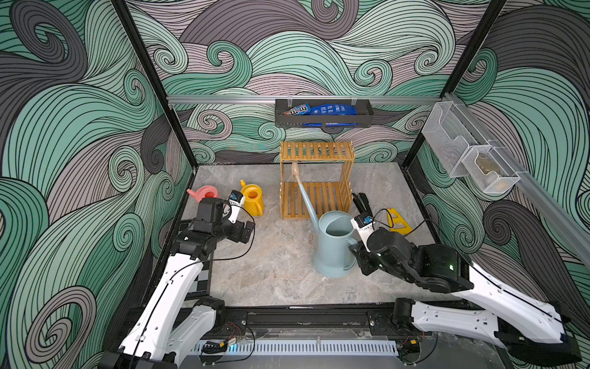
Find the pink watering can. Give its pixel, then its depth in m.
(206, 191), 0.969 m
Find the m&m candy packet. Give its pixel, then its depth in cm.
(304, 109), 93.2 cm
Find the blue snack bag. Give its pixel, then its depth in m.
(333, 109), 0.934 m
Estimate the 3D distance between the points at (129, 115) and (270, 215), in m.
0.66
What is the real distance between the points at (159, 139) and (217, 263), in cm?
58.2
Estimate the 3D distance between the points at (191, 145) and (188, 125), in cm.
12.5
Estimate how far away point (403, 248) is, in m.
0.44
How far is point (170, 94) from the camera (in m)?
0.96
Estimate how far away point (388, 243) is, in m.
0.44
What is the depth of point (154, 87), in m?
0.91
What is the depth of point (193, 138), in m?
1.16
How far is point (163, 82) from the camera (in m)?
0.93
